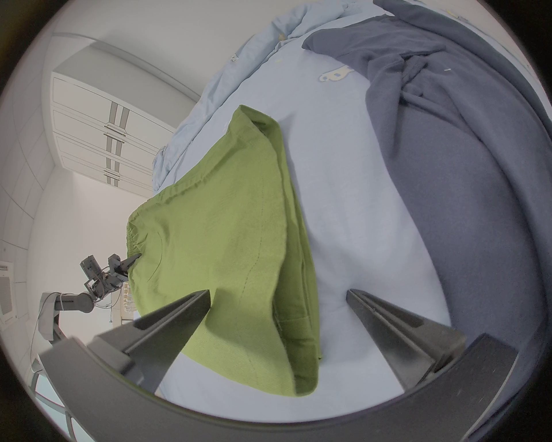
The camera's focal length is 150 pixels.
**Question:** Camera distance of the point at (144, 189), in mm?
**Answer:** 1661

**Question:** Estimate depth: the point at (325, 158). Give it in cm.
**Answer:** 10.8

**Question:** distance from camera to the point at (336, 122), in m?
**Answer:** 0.110

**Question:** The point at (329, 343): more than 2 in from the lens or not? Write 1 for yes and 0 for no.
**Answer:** 1

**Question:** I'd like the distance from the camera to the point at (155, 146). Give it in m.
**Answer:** 1.055

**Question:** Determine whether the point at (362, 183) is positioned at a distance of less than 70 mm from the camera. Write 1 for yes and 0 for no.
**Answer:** 0

